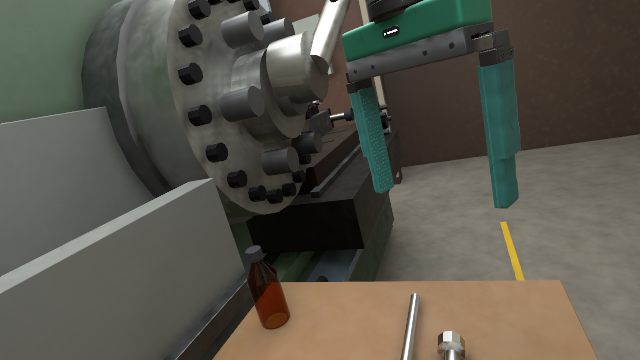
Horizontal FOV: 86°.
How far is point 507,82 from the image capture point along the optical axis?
0.262 meters

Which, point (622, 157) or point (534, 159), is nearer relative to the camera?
point (622, 157)

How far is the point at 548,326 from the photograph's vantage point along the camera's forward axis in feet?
1.567

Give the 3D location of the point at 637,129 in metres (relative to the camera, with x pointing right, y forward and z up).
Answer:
(3.256, 3.523, 0.518)

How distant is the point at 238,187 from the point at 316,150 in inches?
12.96

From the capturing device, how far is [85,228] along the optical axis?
691 millimetres

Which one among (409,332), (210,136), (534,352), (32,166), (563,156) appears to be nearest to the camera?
(534,352)

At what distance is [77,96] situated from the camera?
0.779 m

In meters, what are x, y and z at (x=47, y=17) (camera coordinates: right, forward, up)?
(-0.588, 0.742, 0.351)

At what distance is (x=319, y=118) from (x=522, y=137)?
2.868 m

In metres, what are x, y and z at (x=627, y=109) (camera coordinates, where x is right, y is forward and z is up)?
(3.129, 3.496, 0.717)

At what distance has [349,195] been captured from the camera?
1.360 m

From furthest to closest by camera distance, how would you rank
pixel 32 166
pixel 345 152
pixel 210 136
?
pixel 345 152, pixel 210 136, pixel 32 166

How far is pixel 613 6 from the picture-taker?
3270mm

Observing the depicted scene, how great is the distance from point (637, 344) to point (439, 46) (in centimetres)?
178.5

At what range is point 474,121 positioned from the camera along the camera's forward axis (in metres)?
4.014

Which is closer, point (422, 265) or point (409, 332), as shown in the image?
point (409, 332)

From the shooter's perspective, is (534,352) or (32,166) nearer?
(534,352)

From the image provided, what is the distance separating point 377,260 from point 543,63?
300.3 cm

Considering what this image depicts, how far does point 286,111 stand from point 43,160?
21.47 inches

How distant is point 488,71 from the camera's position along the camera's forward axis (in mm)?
258

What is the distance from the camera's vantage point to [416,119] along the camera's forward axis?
422.6 cm

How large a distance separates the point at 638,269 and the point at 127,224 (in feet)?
7.599
